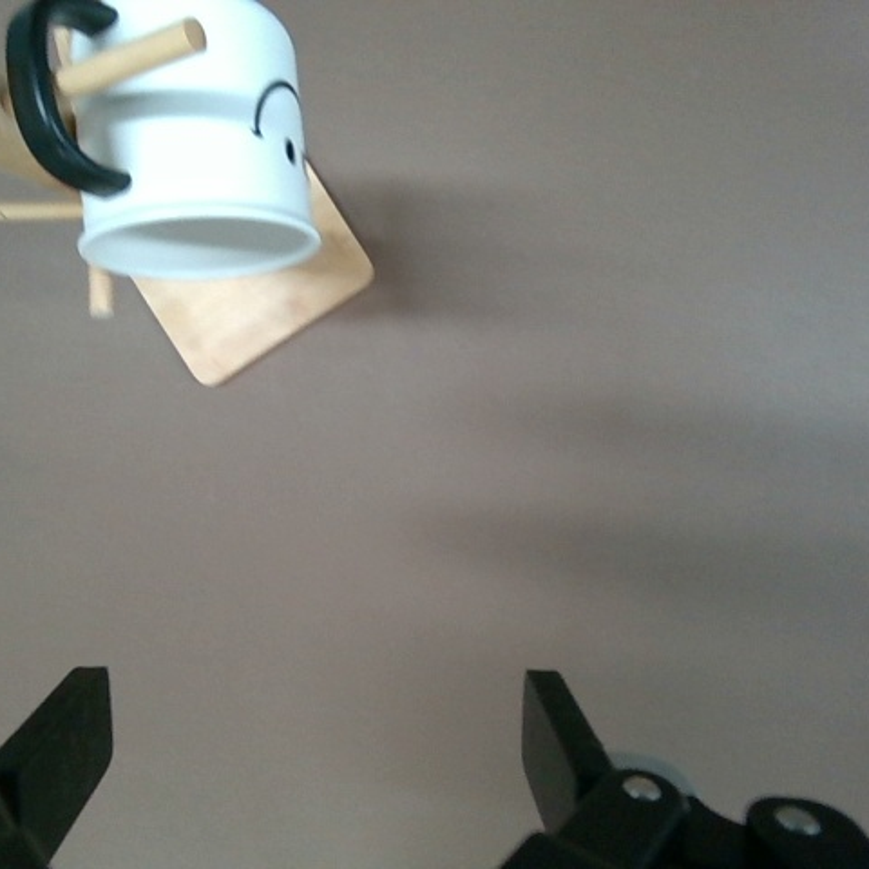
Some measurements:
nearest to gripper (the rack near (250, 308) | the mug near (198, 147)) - The mug.
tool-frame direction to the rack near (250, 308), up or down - Up.
